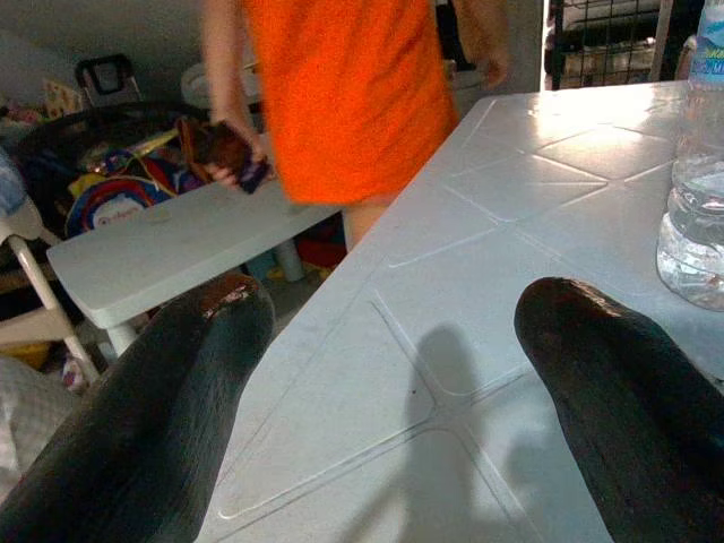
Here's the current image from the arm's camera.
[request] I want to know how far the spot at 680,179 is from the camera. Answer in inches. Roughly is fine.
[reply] 8 in.
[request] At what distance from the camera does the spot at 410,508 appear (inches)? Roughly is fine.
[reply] 6 in.
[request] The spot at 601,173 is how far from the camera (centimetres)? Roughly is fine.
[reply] 37 cm.
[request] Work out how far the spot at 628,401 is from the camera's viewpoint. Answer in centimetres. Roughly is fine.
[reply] 7 cm.
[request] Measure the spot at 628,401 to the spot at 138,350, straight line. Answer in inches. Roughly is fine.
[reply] 3 in.
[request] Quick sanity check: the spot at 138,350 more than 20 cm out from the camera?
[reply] Nope.
